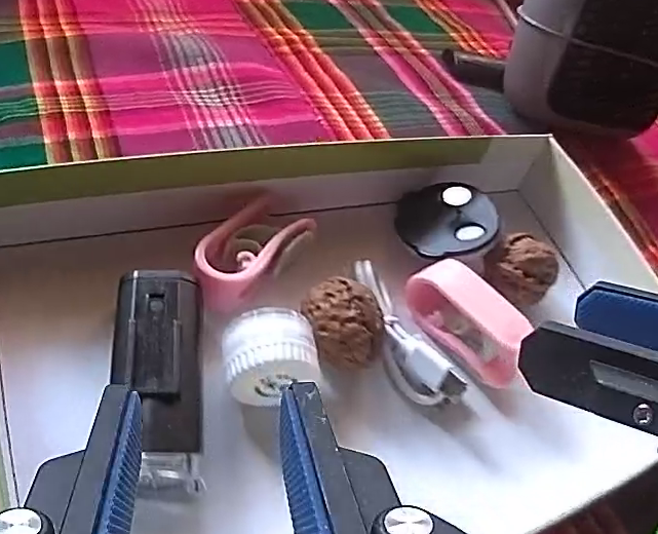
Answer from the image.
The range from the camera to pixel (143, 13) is 12 inches.
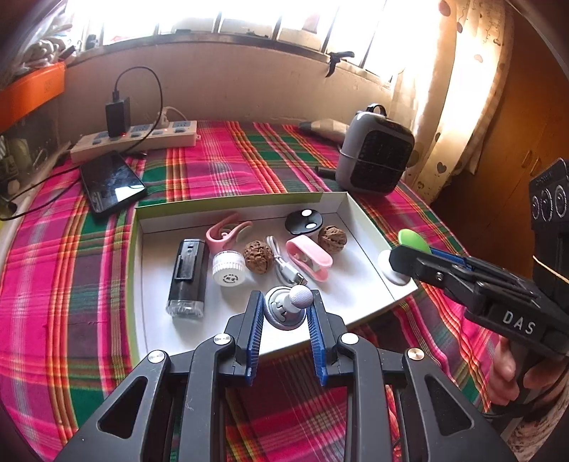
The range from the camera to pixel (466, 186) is 29 inches.
